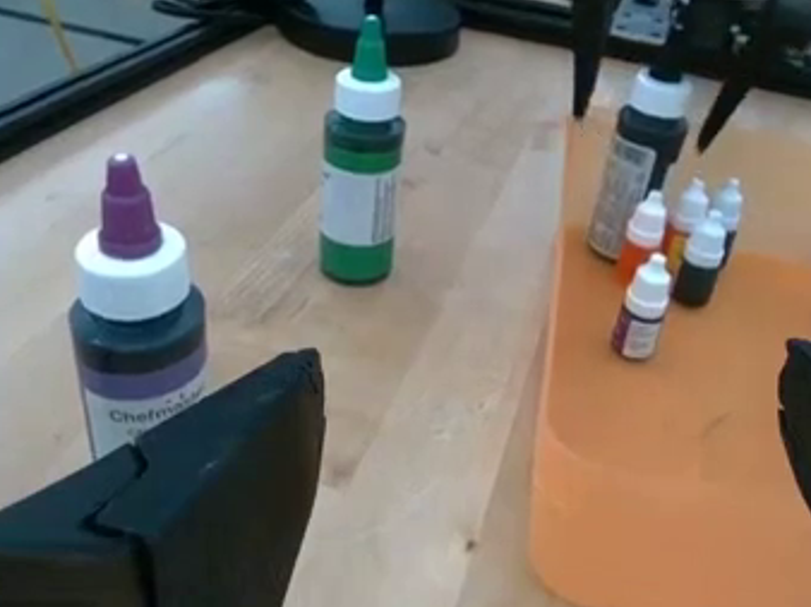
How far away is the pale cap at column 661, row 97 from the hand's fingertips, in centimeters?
27.3 cm.
